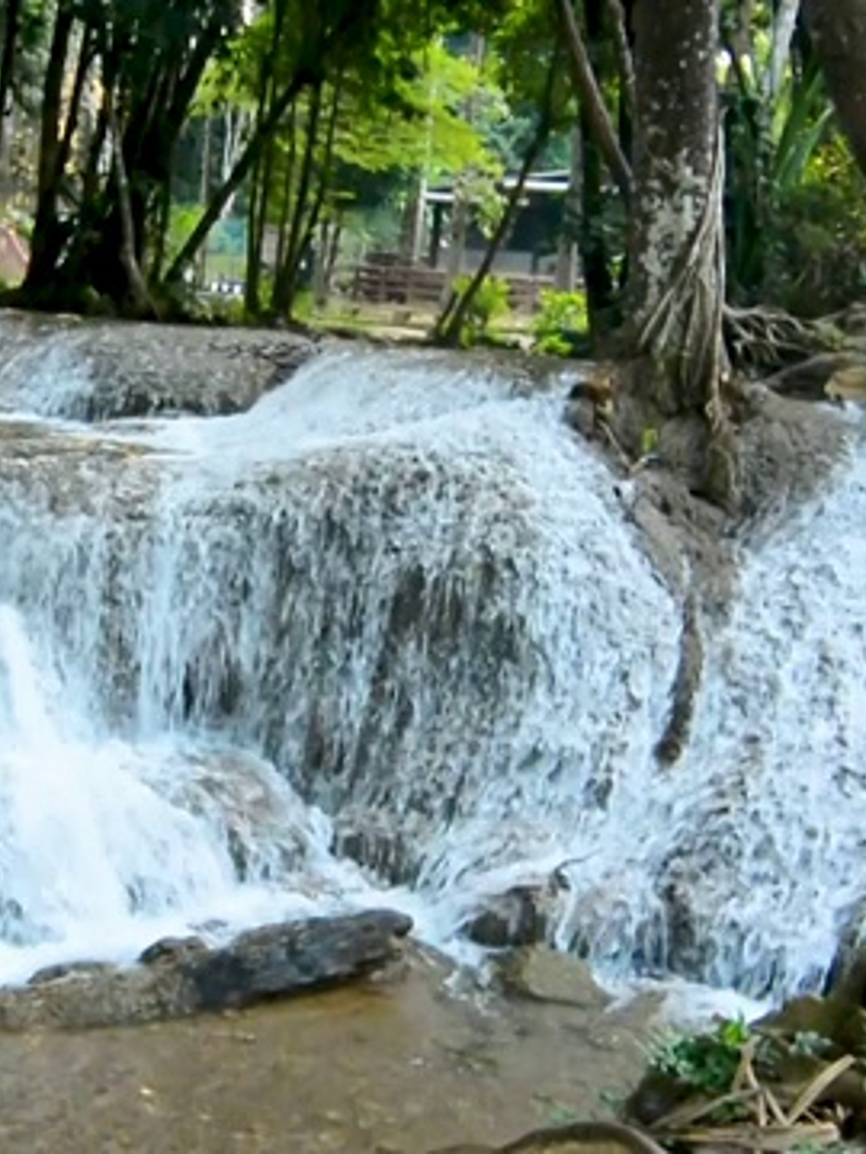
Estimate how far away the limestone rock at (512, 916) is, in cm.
651.2
